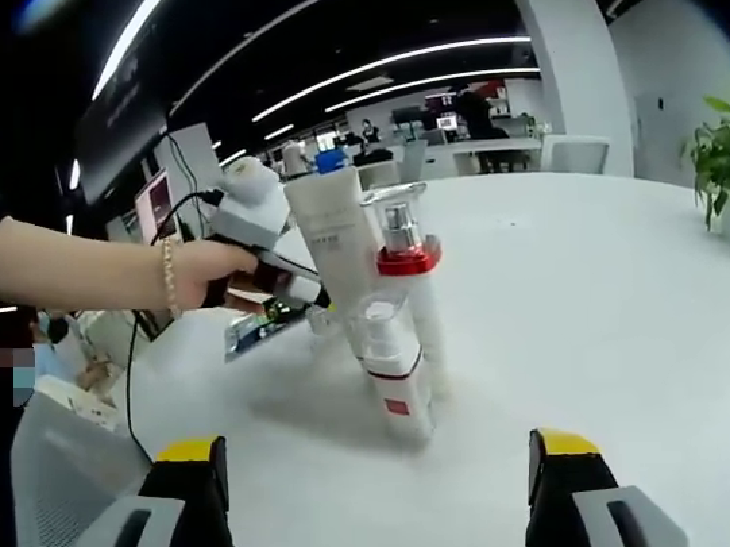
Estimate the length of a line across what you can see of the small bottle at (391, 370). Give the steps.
True size ≈ 3.2 cm
Edge pixels: (370, 376), (424, 363)
Apparent size = sqrt((424 - 370)^2 + (376 - 363)^2) = 56 px
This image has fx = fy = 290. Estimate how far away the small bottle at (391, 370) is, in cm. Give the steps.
Depth = focal length * true size / apparent size = 290 * 3.2 / 56 = 16.6 cm
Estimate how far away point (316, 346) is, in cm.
34.4
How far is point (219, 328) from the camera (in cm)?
46.6
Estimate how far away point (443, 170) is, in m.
2.082
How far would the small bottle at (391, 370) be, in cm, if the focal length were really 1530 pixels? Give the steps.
Depth = focal length * true size / apparent size = 1530 * 3.2 / 56 = 87.4 cm
